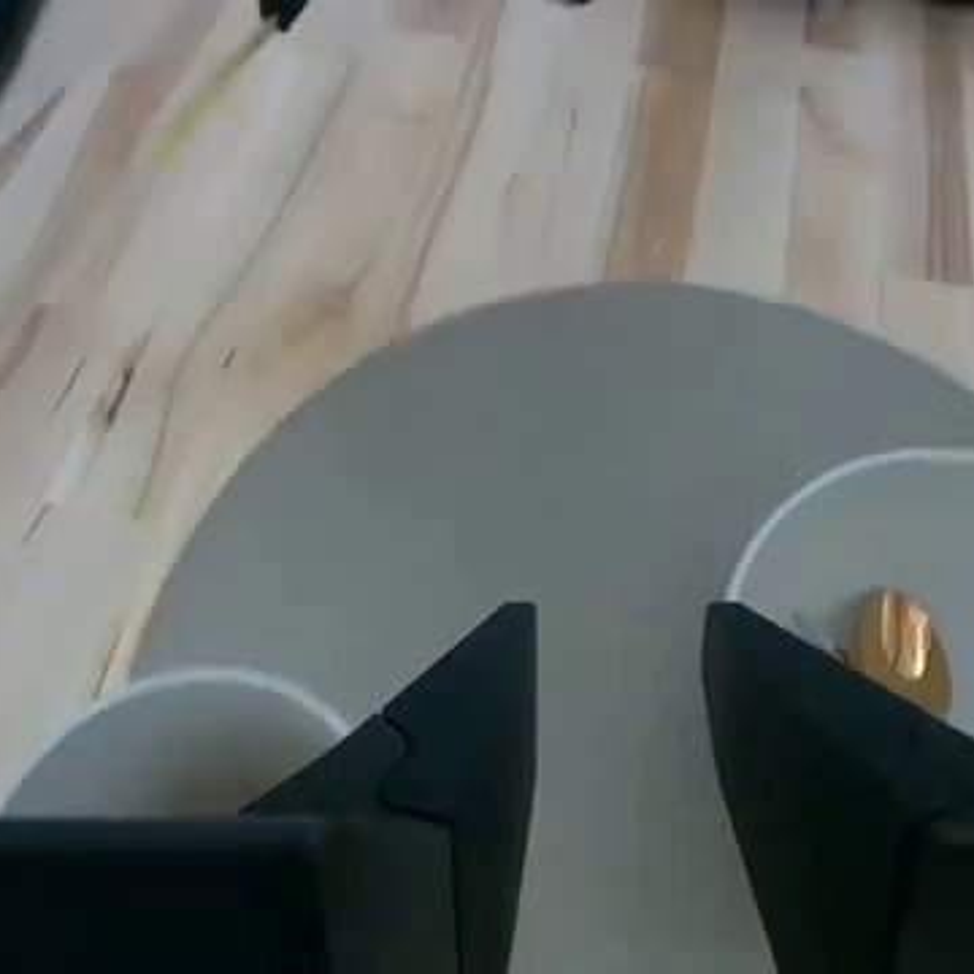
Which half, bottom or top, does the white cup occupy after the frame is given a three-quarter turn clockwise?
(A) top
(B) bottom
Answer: B
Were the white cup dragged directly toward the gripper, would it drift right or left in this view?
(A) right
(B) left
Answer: A
